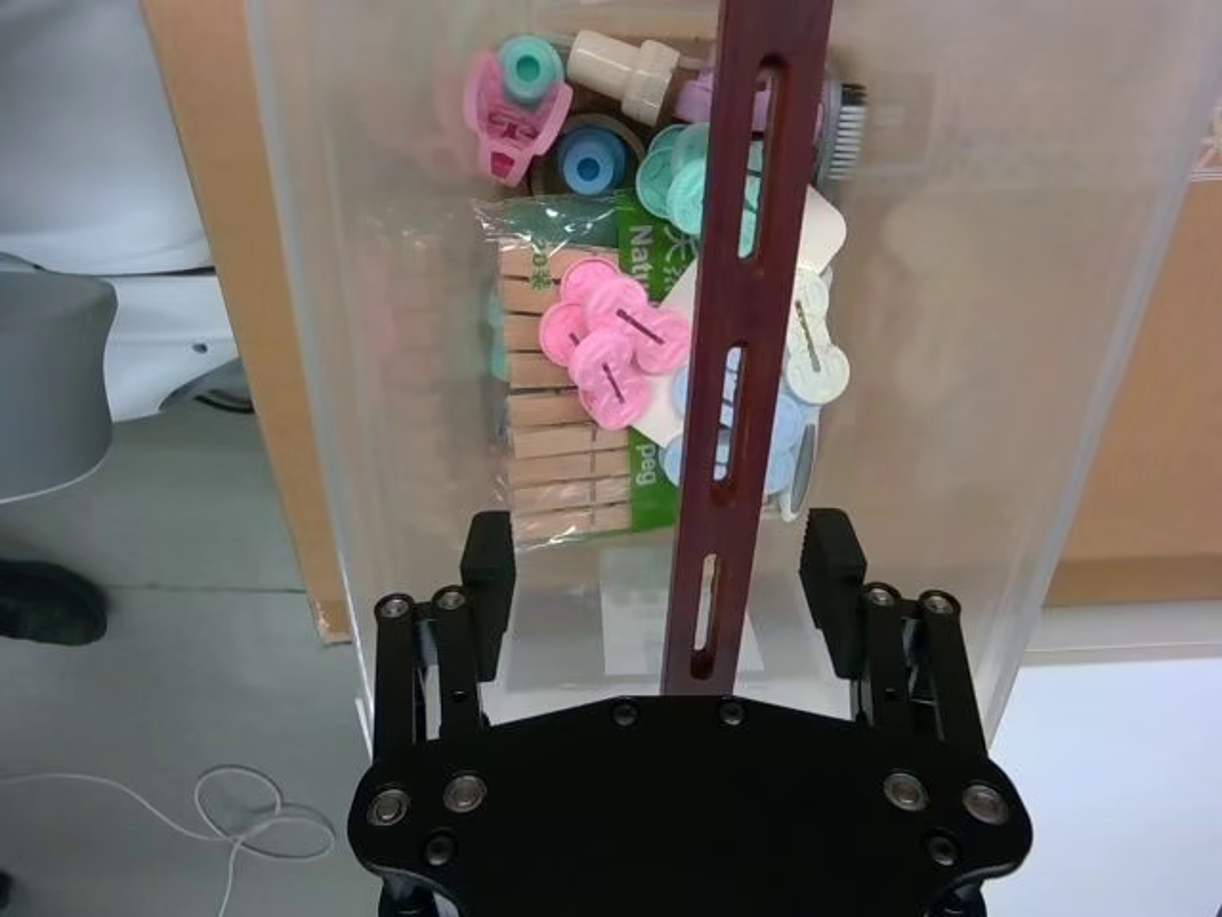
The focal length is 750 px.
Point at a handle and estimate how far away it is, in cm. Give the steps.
Position in the image: (755, 287)
Edge pixels: (692, 342), (784, 350)
Apparent size = √((784 − 692)² + (350 − 342)²) = 92 px
True size ≈ 2.0 cm
Depth = focal length × true size / apparent size = 750 × 2.0 / 92 = 16.3 cm
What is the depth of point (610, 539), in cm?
34.6
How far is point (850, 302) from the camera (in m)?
0.326
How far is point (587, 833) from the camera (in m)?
0.104
